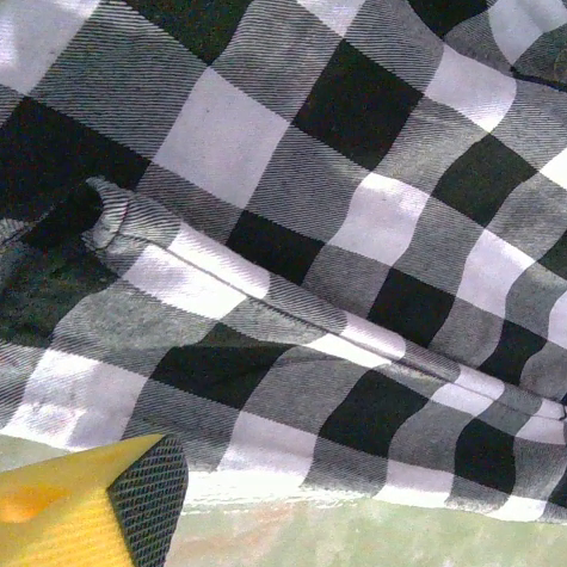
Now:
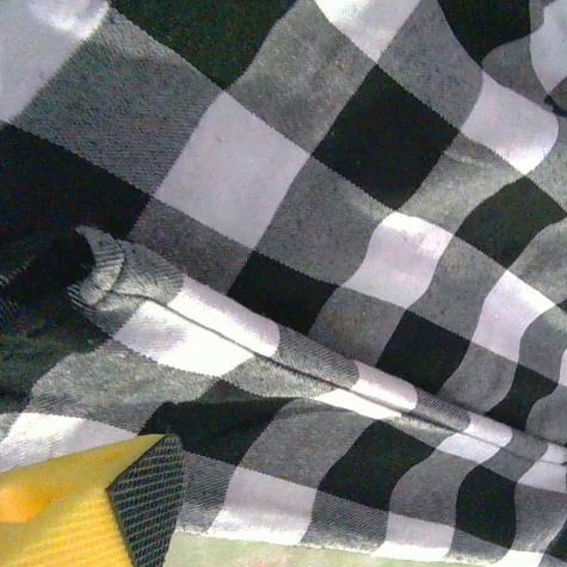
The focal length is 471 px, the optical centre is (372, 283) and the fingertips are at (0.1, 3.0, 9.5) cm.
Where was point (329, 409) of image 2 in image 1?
[323, 358]
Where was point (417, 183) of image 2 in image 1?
[388, 143]
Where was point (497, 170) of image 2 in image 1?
[462, 129]
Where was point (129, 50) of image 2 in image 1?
[124, 29]
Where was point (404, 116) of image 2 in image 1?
[371, 84]
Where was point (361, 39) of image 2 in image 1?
[327, 17]
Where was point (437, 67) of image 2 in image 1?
[398, 38]
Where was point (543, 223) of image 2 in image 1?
[515, 181]
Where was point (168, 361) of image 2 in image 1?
[171, 300]
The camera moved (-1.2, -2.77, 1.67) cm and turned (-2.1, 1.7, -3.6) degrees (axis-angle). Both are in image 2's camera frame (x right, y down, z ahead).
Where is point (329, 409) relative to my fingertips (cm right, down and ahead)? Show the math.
In image 1: (323, 358)
Lens distortion: small
Without the rotation = (323, 358) rotated by (2.1, -1.7, 3.6) degrees = (305, 337)
Disparity in y = 337 − 409 = -72 px
Pixels from centre = 337 − 283 = 54 px
Depth = (focal length × move down − pixels from centre × move ahead) / disparity = (471 × (-2.77) − 54 × 1.67) / (-72) = (-1304.67 − 90.18) / (-72) = -1394.85 / (-72) = 19.4 cm
Right of the camera = (x − centre x) × depth / focal length = (329 − 372) × 19.4 / 471 = -1.8 cm
Down from the camera = (y − centre y) × depth / focal length = (409 − 283) × 19.4 / 471 = 5.2 cm
Offset = (right, down, depth) − fingertips = (-1.8, 5.2, 19.4) − (0.1, 3.0, 9.5) = (-1.9, 2.2, 9.9) cm
If I closed now, would that point be between the fingertips? no
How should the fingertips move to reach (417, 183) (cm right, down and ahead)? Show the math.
In image 1: (388, 143)
Lens distortion: small
Without the rotation = (388, 143) rotated by (2.1, -1.7, 3.6) degrees = (384, 125)
Disparity in y = 125 − 183 = -58 px
Pixels from centre = 125 − 283 = -158 px
Depth = (focal length × move down − pixels from centre × move ahead) / disparity = (471 × (-2.77) − (-158) × 1.67) / (-58) = (-1304.67 − (-263.86)) / (-58) = -1040.81 / (-58) = 17.9 cm
Right of the camera = (x − centre x) × depth / focal length = (417 − 372) × 17.9 / 471 = 1.7 cm
Down from the camera = (y − centre y) × depth / focal length = (183 − 283) × 17.9 / 471 = -3.8 cm
Offset = (right, down, depth) − fingertips = (1.7, -3.8, 17.9) − (0.1, 3.0, 9.5) = (1.6, -6.8, 8.4) cm
If I closed now, would that point be between the fingertips? no
